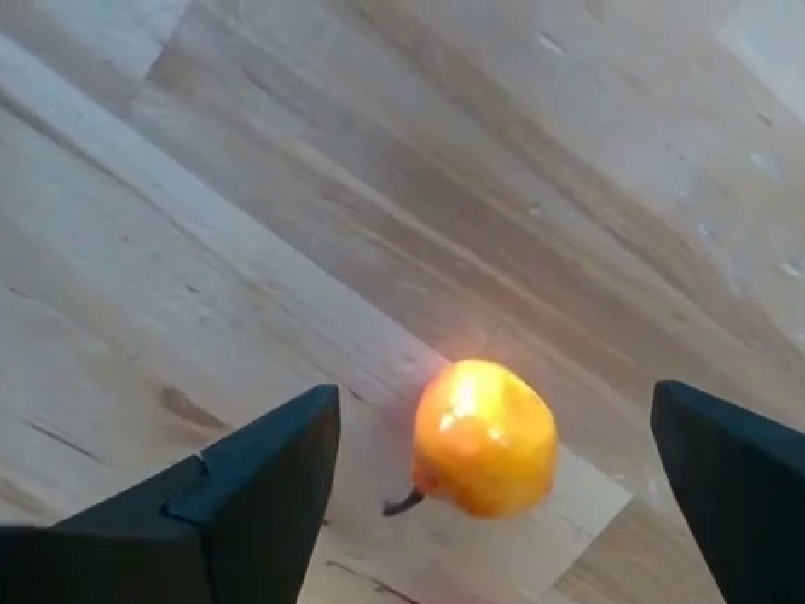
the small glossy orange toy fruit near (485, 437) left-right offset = 5 mm to the left
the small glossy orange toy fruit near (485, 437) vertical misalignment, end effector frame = 4 mm down
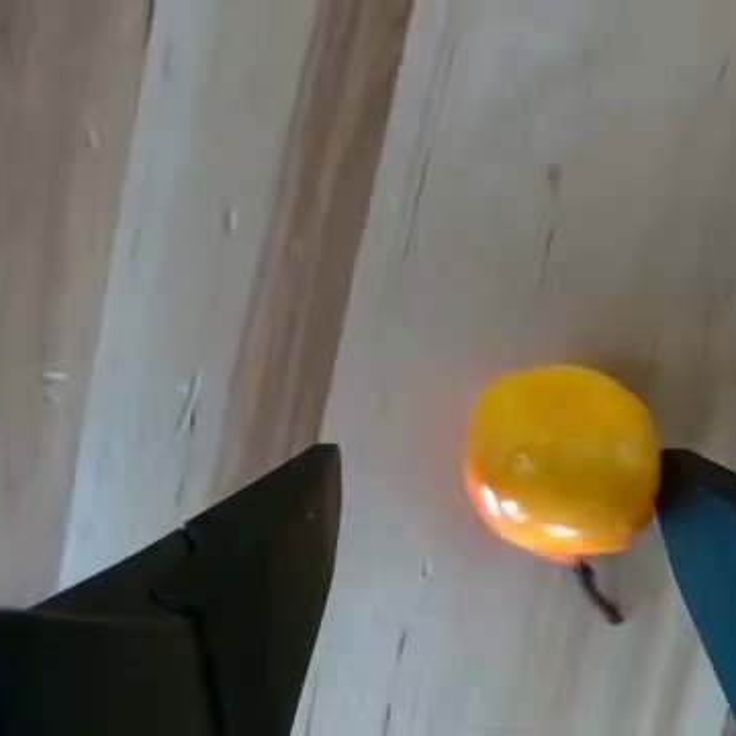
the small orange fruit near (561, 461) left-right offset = 8 mm to the right
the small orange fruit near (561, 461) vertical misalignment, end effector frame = 9 mm up
